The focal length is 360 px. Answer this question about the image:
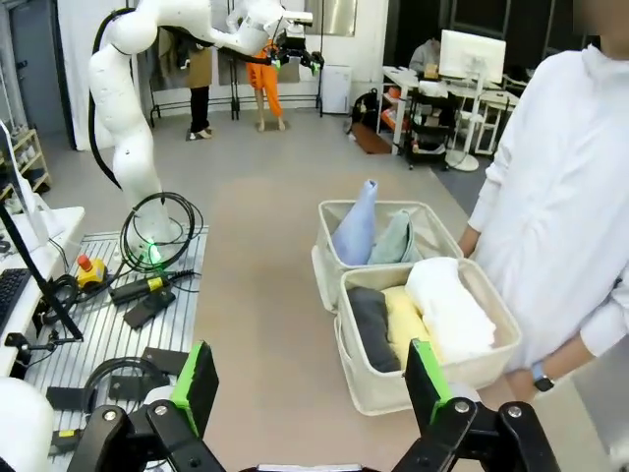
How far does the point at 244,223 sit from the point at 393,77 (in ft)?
9.13

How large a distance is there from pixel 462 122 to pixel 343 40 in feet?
6.04

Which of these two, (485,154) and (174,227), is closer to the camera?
(174,227)

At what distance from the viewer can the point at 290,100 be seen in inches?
168.76

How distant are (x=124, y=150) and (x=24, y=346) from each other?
1.914 feet

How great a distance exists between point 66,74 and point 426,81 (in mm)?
3735

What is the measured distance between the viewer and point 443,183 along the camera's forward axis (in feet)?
9.78

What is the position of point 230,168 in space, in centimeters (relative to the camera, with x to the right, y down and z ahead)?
(-74.2, -66.7, 305.3)

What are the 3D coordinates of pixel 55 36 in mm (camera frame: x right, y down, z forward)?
(-2699, -2161, 2542)

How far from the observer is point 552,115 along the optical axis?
0.50 m

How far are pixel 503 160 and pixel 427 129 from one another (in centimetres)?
251.1

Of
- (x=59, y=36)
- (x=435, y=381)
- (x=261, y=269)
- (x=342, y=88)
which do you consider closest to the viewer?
(x=435, y=381)

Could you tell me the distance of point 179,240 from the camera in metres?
1.05

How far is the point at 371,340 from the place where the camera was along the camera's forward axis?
574mm

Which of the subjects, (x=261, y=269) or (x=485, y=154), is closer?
(x=261, y=269)

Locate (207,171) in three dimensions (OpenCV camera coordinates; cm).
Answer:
(-93.4, -63.7, 299.8)

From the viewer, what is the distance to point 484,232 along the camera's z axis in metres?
0.75

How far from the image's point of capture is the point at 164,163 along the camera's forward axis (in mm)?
3136

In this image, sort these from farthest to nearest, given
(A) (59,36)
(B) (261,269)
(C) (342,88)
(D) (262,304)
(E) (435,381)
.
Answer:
(C) (342,88)
(A) (59,36)
(B) (261,269)
(D) (262,304)
(E) (435,381)

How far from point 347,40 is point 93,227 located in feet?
11.40

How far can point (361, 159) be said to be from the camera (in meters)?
3.24

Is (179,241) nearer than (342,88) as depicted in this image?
Yes

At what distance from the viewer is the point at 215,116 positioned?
415.3 centimetres
